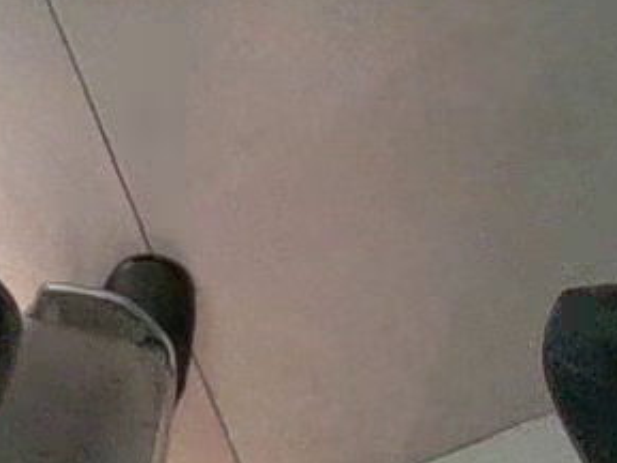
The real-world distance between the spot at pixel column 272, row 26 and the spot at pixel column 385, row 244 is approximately 17.0 centimetres.
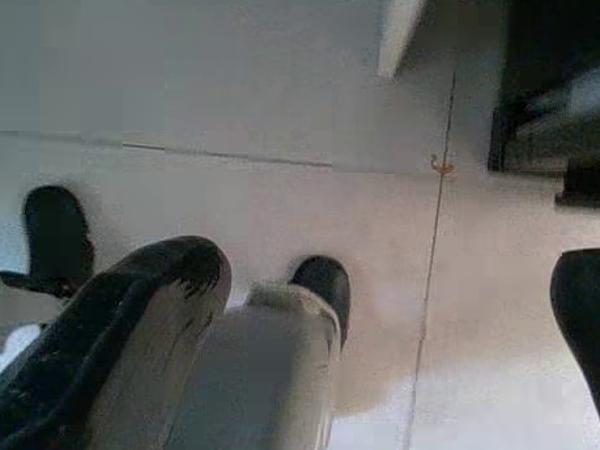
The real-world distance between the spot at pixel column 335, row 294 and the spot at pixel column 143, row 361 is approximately 49.1 centimetres.
